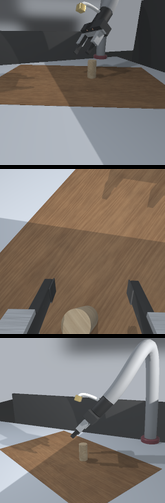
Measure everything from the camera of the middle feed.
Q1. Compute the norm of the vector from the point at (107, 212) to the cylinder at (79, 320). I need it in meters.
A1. It comes to 0.204 meters.

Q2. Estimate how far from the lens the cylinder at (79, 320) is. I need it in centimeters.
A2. About 15.7 centimeters from the camera.

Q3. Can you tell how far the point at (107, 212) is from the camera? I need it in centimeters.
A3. The point at (107, 212) sits about 27.5 centimeters away.

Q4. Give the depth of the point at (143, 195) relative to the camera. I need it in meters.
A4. Around 0.269 meters.

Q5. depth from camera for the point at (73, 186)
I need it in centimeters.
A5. 31.6 centimeters or so.

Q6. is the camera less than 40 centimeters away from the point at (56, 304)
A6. yes

